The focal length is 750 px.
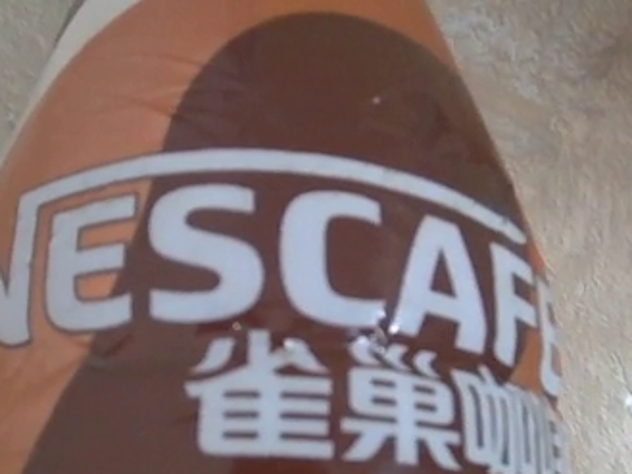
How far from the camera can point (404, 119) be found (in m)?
0.061

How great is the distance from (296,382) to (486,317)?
18 mm

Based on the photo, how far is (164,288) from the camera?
5.1 cm

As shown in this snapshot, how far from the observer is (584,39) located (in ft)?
0.417

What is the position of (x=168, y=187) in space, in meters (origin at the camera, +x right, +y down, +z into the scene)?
(-0.011, -0.004, 0.054)

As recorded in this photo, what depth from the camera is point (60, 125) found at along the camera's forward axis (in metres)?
0.061

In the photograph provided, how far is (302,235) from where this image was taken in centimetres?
5.3

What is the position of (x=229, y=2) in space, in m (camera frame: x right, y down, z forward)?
(-0.007, -0.019, 0.062)

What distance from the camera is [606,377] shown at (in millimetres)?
112

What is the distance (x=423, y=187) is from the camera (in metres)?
0.059

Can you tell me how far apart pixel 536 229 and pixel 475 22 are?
0.112 ft

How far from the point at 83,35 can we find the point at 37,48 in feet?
0.159

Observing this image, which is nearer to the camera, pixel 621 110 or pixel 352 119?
pixel 352 119

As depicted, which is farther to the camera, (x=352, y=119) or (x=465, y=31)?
(x=465, y=31)

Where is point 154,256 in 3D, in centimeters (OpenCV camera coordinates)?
(-1.1, 0.1, 5.2)

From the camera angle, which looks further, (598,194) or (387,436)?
(598,194)

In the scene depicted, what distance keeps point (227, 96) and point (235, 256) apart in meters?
0.013

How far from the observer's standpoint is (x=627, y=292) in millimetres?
117

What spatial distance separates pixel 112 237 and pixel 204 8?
0.069ft

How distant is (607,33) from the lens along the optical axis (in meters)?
0.128
